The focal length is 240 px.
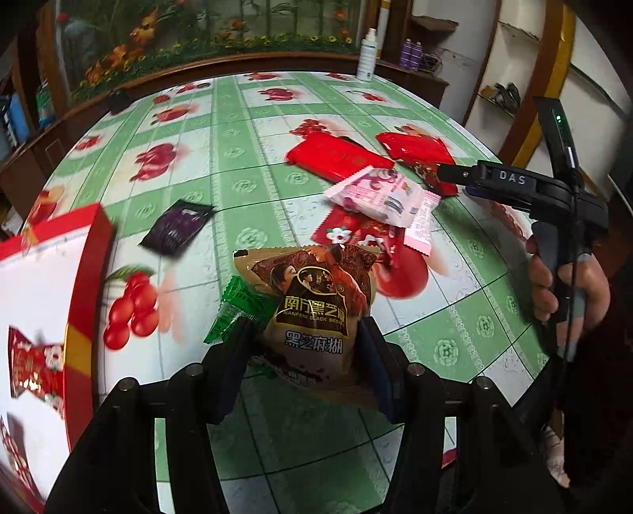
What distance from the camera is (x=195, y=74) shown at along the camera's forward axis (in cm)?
85.8

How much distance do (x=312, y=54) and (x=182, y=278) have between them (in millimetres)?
1391

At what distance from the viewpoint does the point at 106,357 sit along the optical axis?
0.115 meters

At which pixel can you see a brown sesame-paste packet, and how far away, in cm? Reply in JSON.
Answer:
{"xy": [313, 308], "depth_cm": 9.8}

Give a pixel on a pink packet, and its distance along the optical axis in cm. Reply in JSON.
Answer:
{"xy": [380, 196], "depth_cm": 17.9}

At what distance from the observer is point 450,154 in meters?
0.291

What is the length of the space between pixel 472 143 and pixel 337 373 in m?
0.497

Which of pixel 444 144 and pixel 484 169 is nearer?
pixel 484 169

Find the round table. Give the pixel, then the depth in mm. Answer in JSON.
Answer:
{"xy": [245, 131], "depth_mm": 289}

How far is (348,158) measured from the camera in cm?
22.0

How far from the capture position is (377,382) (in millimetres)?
80

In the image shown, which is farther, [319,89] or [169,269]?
[319,89]

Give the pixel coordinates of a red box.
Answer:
(85, 277)

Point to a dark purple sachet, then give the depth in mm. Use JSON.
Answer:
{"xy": [176, 229], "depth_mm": 164}

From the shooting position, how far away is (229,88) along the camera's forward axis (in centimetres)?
42.3

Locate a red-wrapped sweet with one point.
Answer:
[36, 368]

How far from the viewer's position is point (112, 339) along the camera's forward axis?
123 millimetres

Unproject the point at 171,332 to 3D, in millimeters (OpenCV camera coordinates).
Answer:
(-85, 47, 134)

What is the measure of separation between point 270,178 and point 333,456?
23.0 cm

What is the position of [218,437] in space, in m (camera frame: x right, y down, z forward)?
(-0.047, 0.097, 0.101)

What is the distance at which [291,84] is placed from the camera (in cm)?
45.2

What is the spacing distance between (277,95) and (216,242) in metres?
0.372

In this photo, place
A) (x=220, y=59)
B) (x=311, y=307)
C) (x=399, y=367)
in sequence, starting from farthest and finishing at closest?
(x=220, y=59)
(x=311, y=307)
(x=399, y=367)
